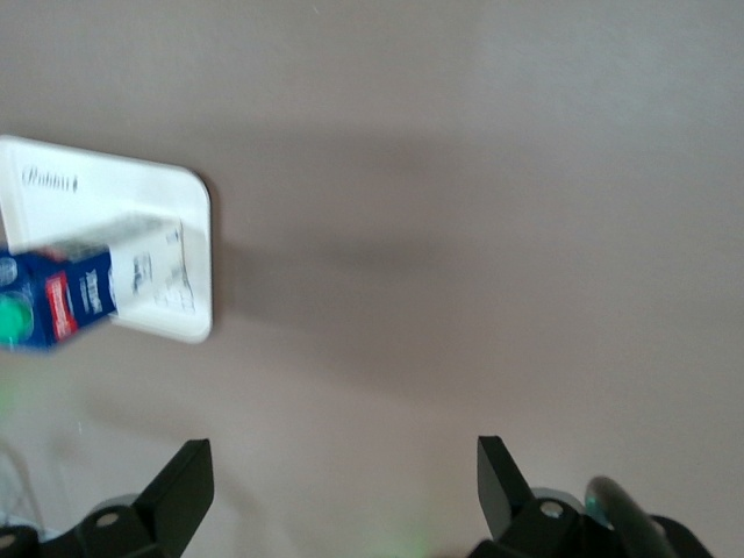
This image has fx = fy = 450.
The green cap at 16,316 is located 14 inches from the end effector's fingertips.
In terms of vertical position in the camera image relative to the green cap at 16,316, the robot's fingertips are further down.
